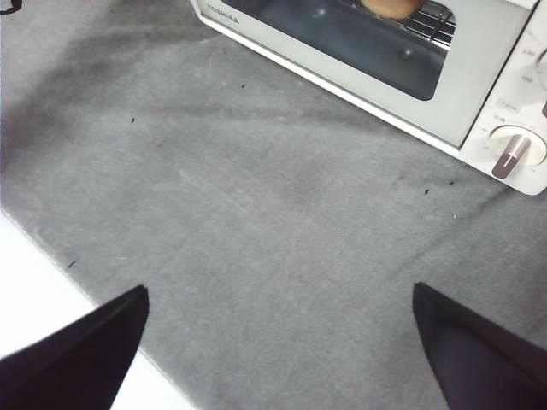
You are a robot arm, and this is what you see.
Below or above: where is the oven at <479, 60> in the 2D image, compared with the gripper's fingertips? above
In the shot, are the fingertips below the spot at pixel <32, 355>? no
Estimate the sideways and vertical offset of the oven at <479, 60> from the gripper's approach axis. right 115 millimetres, then up 69 millimetres
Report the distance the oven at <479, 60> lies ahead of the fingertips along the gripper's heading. 137 millimetres
